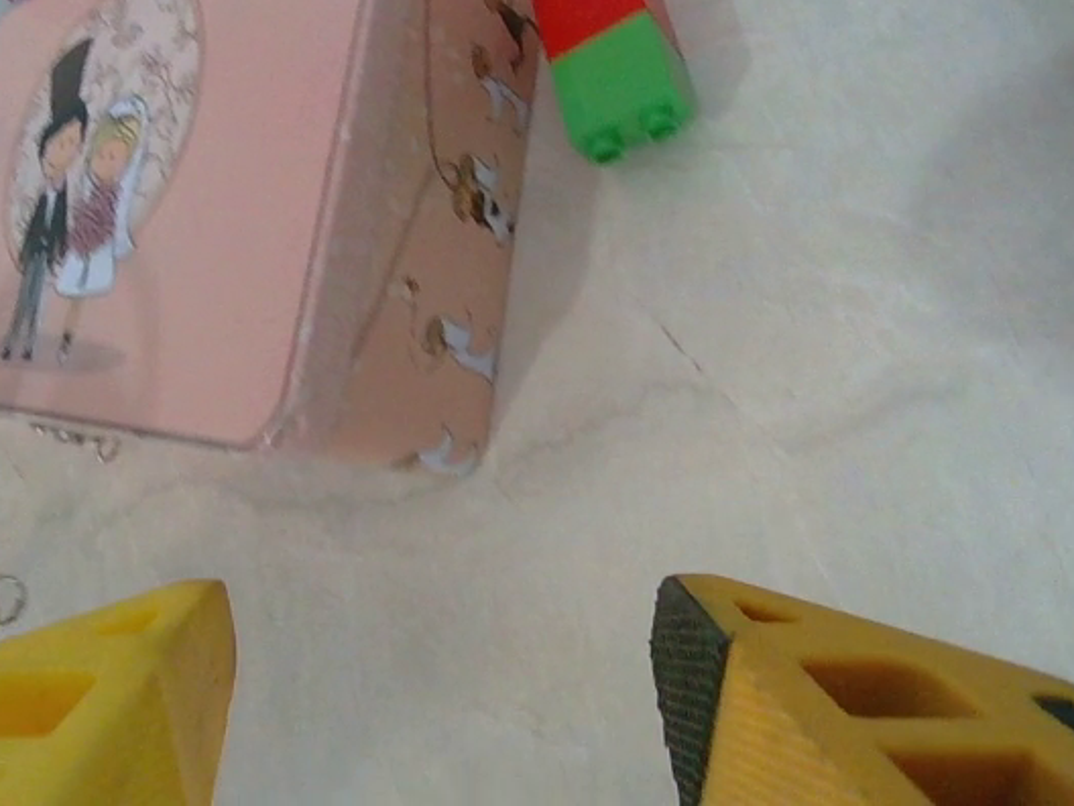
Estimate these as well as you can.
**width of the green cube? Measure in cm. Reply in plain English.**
Approximately 3.5 cm.

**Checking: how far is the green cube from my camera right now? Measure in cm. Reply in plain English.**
Somewhere near 21.8 cm.

